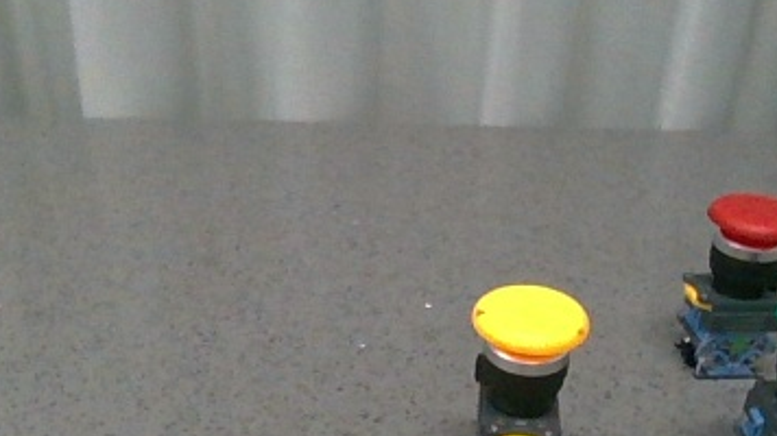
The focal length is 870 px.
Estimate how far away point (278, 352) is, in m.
0.40
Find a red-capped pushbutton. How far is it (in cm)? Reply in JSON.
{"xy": [758, 221], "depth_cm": 35.4}
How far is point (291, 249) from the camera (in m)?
0.49
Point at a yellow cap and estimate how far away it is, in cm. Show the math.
Location: (535, 323)
Edges: (472, 322), (588, 322)
Size in the image = 588 − 472 = 116 px
Real size ≈ 3.8 cm
Distance from the camera = focal length × real size / size in the image = 870 × 3.8 / 116 = 28.5 cm
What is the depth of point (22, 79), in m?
0.71
